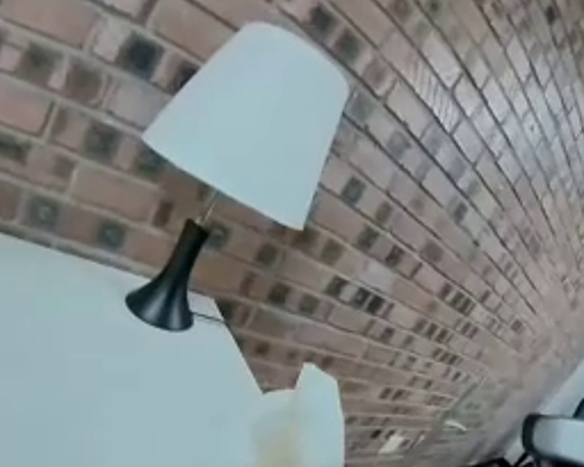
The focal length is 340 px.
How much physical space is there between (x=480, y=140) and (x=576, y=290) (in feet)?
4.211

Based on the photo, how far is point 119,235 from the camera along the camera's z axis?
0.503m

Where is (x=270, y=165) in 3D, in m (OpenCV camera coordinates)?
(-0.021, -0.069, 0.354)

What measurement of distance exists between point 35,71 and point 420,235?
76.9 centimetres

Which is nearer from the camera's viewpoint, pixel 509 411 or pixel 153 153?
pixel 153 153

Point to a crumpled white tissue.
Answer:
(299, 445)

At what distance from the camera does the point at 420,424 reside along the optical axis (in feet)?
3.955

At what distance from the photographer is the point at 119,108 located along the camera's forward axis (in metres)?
0.451

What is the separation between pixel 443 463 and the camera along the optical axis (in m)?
1.577

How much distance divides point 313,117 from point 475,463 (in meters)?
2.713

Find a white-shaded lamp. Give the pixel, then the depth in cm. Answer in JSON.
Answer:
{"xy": [249, 119], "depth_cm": 34.4}

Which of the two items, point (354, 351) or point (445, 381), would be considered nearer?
point (354, 351)

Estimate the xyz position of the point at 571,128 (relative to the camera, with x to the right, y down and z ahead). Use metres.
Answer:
(0.835, -0.370, 0.912)

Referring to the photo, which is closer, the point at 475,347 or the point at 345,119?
the point at 345,119

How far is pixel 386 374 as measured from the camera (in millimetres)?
943

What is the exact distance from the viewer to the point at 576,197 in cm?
107.4

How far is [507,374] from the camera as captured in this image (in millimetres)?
1439

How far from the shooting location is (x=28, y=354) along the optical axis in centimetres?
25.4

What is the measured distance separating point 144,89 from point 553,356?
235.6 cm
